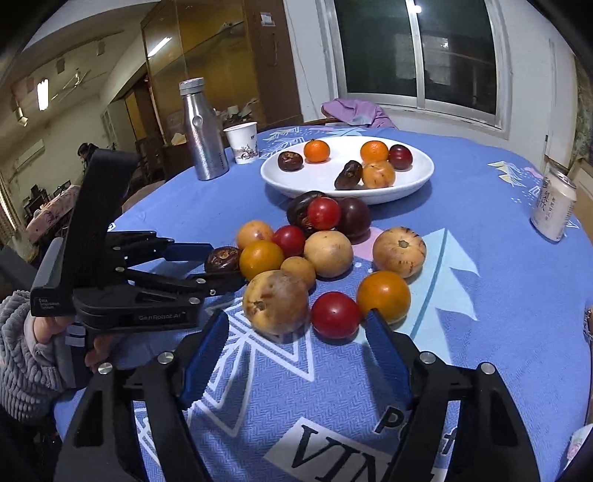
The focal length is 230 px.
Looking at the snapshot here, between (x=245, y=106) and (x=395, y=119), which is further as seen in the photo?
(x=245, y=106)

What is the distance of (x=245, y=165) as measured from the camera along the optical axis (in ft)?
1.497

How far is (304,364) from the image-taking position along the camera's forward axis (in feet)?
0.454

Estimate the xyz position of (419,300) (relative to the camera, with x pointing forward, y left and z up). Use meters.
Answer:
(0.160, -0.096, -0.038)

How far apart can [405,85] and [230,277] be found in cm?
158.0

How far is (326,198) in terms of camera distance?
19.8 cm

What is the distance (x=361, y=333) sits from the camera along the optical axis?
0.149m

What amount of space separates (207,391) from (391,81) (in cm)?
168.6

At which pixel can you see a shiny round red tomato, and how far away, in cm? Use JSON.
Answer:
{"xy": [335, 314], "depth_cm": 13.8}

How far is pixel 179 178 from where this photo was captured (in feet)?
1.486

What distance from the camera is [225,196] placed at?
34.7cm

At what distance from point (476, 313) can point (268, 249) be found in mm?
180

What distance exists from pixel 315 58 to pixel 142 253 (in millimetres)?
1578

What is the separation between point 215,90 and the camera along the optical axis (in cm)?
142.2

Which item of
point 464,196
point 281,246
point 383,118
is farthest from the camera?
point 383,118

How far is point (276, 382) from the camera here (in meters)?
0.131

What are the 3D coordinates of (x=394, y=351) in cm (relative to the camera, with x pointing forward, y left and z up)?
(7.8, -3.8, -3.9)

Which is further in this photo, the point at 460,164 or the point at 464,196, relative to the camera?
the point at 460,164

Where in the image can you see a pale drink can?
(552,208)
